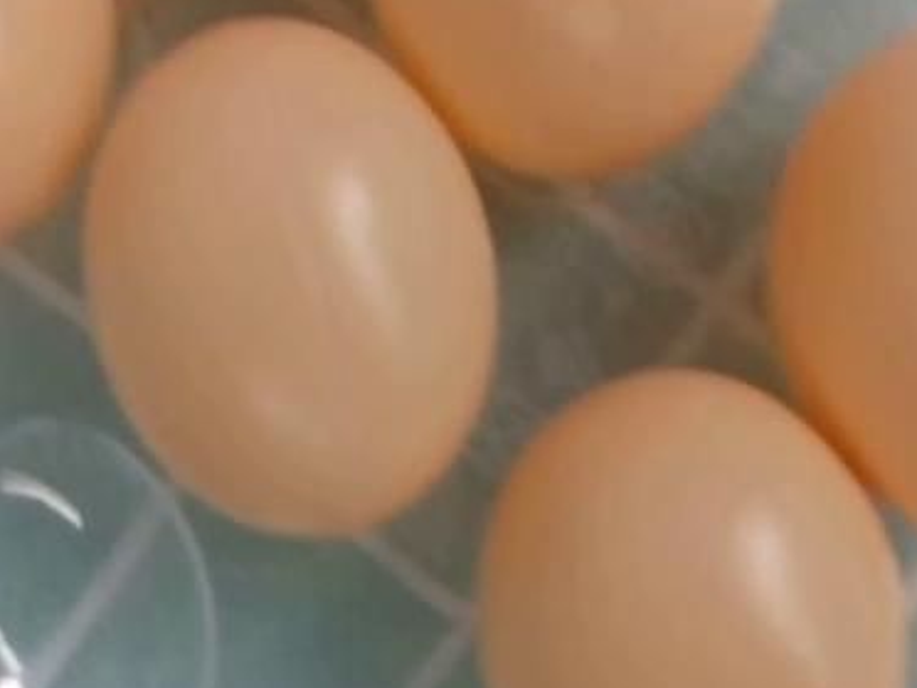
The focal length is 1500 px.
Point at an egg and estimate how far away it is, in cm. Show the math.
Location: (691, 622)
Opposite edges: (479, 623), (905, 623)
Size in the image = 905 − 479 = 426 px
Real size ≈ 4.4 cm
Depth = focal length × real size ÷ size in the image = 1500 × 4.4 ÷ 426 = 15.5 cm
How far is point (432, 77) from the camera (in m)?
0.162
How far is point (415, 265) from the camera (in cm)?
15.6
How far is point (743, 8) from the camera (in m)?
0.153
